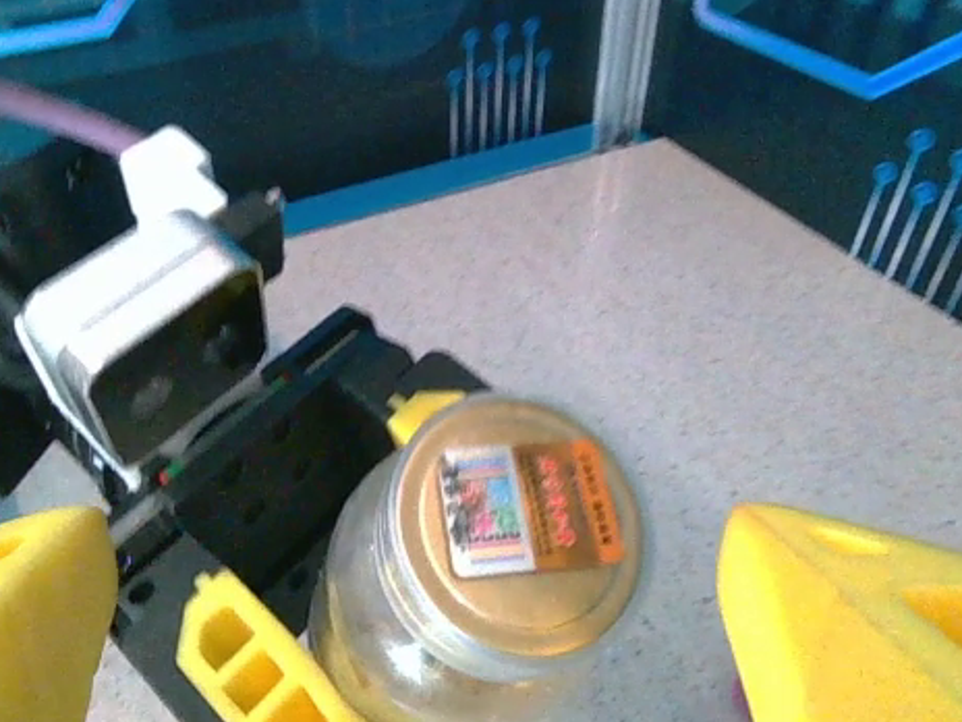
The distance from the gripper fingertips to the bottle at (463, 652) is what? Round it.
1 in.
